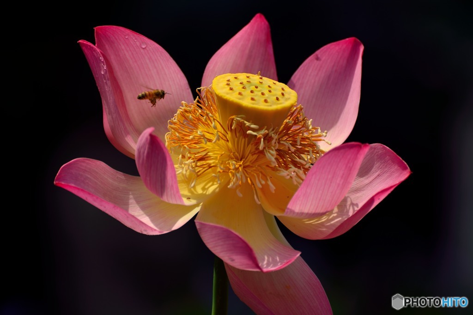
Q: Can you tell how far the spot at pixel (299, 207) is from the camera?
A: 23.8 centimeters.
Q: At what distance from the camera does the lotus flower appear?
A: 27.8 centimeters.
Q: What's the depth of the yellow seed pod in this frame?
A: 26.8 centimeters.
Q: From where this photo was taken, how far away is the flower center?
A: 27.4 centimeters.
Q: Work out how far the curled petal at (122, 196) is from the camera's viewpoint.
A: 26.3 centimeters.
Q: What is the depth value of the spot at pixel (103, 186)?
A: 25.6 centimeters.
